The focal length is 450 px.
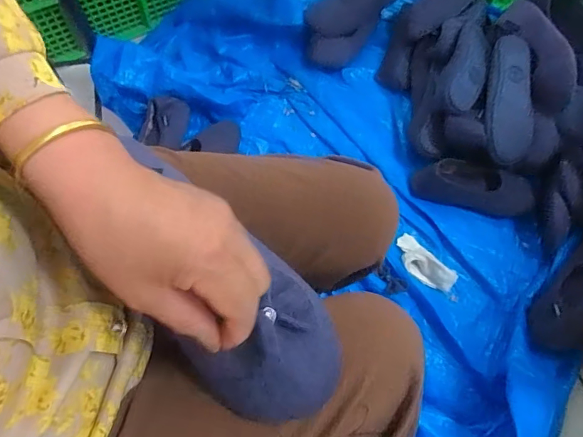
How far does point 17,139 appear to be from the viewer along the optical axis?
0.756 feet

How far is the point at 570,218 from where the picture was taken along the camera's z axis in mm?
850

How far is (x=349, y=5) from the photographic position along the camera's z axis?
3.392 ft

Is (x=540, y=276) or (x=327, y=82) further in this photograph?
(x=327, y=82)

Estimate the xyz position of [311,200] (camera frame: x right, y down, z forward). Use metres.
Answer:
(0.017, -0.015, 0.379)

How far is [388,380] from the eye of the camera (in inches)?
13.67

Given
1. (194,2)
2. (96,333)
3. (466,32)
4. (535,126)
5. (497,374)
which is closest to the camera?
(96,333)

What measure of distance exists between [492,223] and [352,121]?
14.55 inches

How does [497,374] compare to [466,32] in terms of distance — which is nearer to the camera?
[497,374]

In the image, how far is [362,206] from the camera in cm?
39.4

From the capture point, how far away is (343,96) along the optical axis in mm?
1017

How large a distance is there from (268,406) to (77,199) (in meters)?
0.180

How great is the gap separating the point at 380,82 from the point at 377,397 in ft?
2.864

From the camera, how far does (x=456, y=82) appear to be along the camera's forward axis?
88.5 cm

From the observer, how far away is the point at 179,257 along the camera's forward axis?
8.80 inches

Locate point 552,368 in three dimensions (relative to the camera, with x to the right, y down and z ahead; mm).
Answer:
(434, 249, 739)

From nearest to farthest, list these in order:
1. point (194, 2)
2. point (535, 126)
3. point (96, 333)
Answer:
1. point (96, 333)
2. point (535, 126)
3. point (194, 2)

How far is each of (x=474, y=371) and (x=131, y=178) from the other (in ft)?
2.467

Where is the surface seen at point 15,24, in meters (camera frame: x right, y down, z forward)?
(-0.150, -0.106, 0.242)

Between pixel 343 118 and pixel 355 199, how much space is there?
642 mm

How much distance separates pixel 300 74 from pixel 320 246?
731 millimetres

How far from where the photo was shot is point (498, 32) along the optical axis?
923 mm

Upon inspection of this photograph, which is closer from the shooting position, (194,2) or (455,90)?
(455,90)
